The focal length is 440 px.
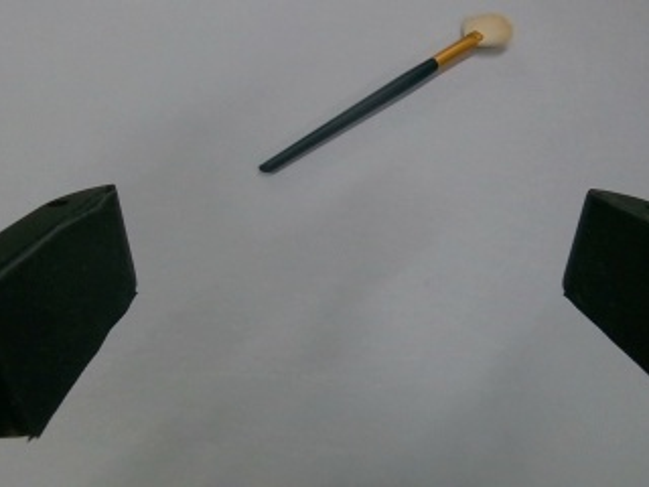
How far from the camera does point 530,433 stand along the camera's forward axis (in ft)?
0.561

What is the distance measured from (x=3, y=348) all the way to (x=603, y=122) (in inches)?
10.61

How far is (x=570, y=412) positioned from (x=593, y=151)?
131 millimetres

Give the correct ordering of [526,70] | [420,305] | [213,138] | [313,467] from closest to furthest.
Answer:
[313,467]
[420,305]
[213,138]
[526,70]

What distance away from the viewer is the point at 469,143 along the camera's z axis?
21.9 cm

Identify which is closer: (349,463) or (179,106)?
(349,463)

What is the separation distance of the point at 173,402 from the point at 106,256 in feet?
0.336

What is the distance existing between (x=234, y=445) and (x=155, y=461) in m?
0.028

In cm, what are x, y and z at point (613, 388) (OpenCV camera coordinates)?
(11.9, 6.0, 18.0)

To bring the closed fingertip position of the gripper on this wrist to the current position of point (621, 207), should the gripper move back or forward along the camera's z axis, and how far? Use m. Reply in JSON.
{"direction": "back", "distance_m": 0.030}

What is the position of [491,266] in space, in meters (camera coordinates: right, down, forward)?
(0.074, 0.010, 0.196)

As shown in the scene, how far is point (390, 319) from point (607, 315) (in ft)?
0.346

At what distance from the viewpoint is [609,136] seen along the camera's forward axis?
22.8 centimetres

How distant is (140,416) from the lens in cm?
16.0

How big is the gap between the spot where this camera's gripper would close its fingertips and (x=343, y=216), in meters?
0.091

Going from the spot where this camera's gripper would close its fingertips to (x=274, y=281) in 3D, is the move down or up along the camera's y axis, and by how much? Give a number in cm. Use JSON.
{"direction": "down", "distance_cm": 2.0}

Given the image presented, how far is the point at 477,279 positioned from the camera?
0.193 metres

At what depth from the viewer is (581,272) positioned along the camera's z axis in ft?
0.287

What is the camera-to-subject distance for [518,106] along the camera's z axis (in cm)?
23.1

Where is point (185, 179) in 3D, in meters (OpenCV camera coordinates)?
(-0.062, -0.029, 0.198)

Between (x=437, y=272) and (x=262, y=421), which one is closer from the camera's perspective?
(x=262, y=421)

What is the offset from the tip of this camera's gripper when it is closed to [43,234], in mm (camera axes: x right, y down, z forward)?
(-48, 3, -41)

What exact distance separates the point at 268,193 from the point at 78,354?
0.440 feet

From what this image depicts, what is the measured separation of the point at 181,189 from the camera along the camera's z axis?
196 millimetres

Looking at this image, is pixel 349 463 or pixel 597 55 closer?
pixel 349 463

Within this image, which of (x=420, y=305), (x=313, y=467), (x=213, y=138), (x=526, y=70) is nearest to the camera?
(x=313, y=467)

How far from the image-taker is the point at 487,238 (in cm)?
20.1
